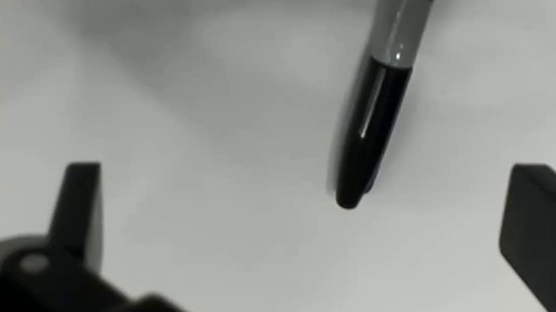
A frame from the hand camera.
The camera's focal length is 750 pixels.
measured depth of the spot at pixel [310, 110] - 0.243 m.
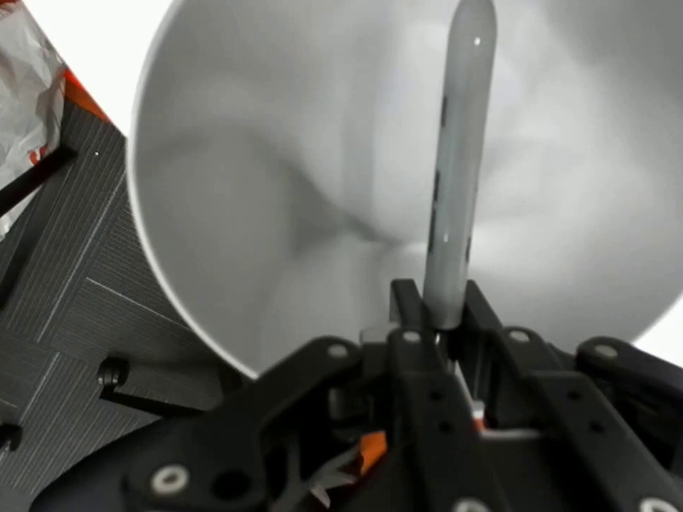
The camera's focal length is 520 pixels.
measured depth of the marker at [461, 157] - 0.133 m.
